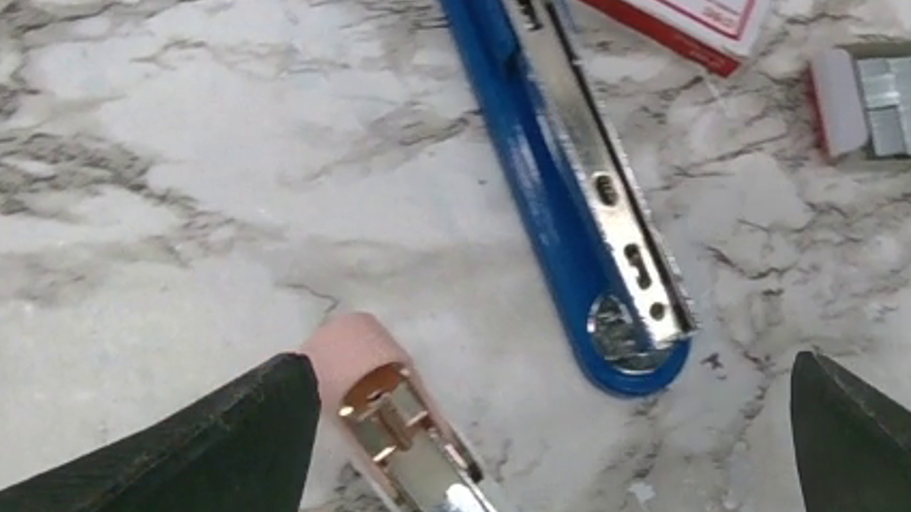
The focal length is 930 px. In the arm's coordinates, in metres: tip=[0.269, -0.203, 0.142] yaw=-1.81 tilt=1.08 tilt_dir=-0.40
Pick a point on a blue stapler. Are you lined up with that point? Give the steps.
Blue stapler: pixel (609, 266)
Going straight down, the gripper lands at: (438, 397)
Error right in the image: about 0.043 m
Error up in the image: about 0.036 m
Image right, in the arm's axes = (cos(yaw), sin(yaw)) = (cos(-1.81), sin(-1.81)) = (-0.237, -0.972)
Image up, in the arm's axes = (-sin(yaw), cos(yaw)) = (0.972, -0.237)
Move = error right * image right + error up * image up = 0.043 * (-0.237, -0.972) + 0.036 * (0.972, -0.237) = (0.025, -0.050) m
New position = tip + move = (0.269, -0.203) + (0.025, -0.050) = (0.294, -0.253) m
Length of the move = sqrt(0.025^2 + (-0.050)^2) = 0.056 m
Lined up (within 0.02 m)? 0.056 >= 0.02, so no
